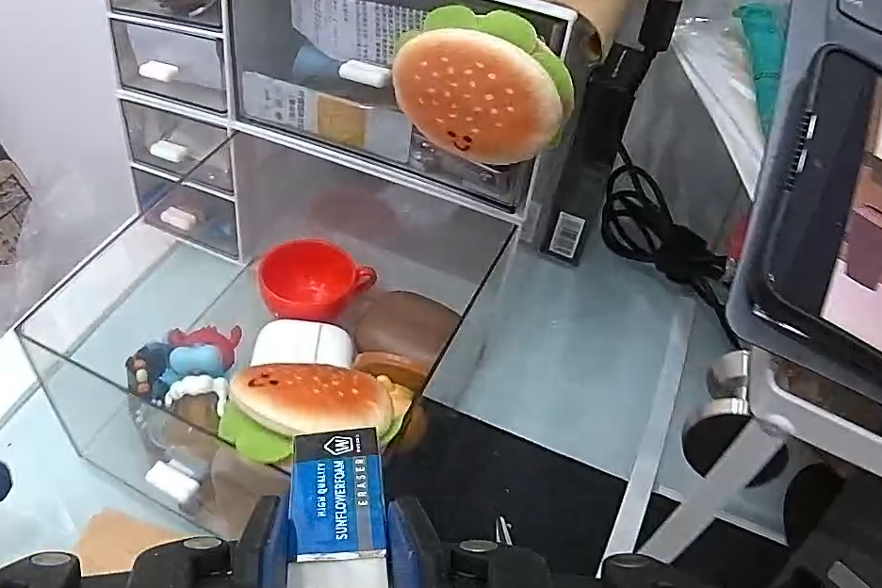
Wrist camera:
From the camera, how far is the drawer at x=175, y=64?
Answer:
approximately 31.3cm
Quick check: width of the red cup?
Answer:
approximately 5.6cm
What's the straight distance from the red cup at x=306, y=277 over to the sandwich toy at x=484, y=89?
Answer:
approximately 15.2cm
